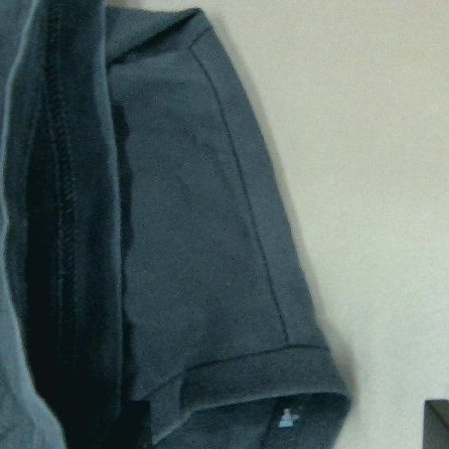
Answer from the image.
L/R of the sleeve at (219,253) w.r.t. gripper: Left
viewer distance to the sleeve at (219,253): 22.0 centimetres
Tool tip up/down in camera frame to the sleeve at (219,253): Up
